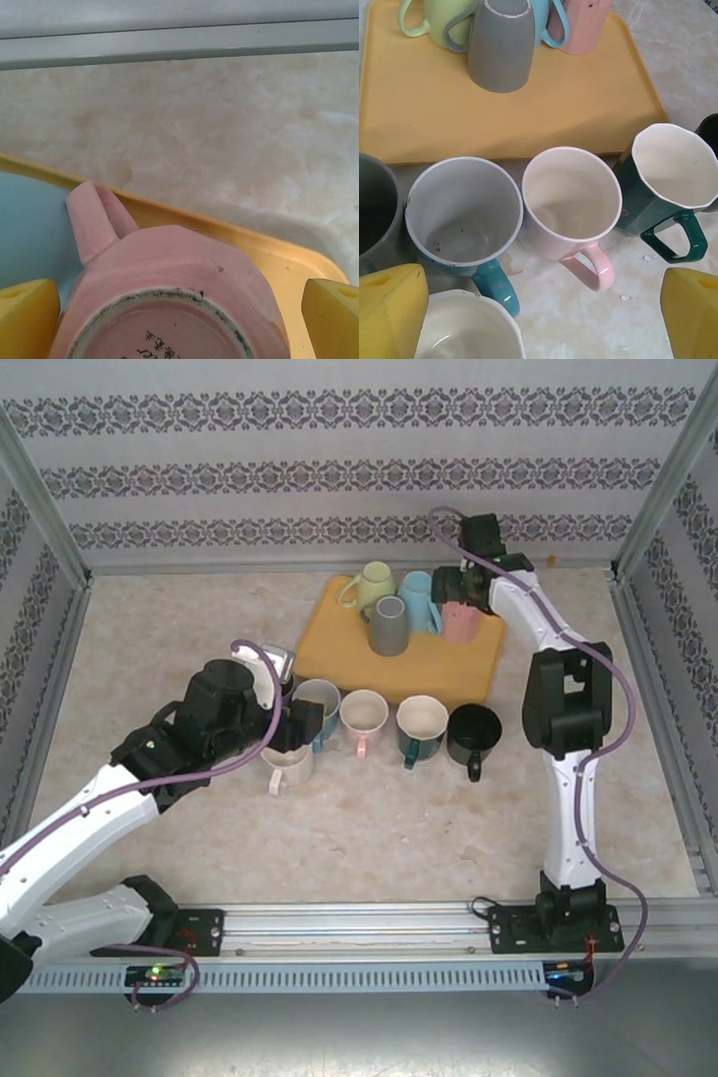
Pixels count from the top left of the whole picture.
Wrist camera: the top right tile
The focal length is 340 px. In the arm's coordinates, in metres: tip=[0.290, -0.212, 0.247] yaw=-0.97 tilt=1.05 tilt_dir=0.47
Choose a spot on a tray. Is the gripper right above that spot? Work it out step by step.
Tray: pixel (411, 115)
Where the gripper would land: (487, 340)
Error right in the image ≈ -0.104 m
Error up in the image ≈ 0.229 m
Image right, in the arm's axes = (cos(yaw), sin(yaw)) = (cos(-0.97), sin(-0.97)) = (0.565, -0.825)
Image up, in the arm's axes = (-sin(yaw), cos(yaw)) = (0.825, 0.565)
Move = error right × image right + error up × image up = -0.104 × (0.565, -0.825) + 0.229 × (0.825, 0.565) = (0.130, 0.215) m
Target = tip + move = (0.290, -0.212) + (0.130, 0.215) = (0.420, 0.003) m
Distance to move = √(0.130² + 0.215²) = 0.251 m
Lined up (within 0.02 m)? 0.251 ≥ 0.02, so no
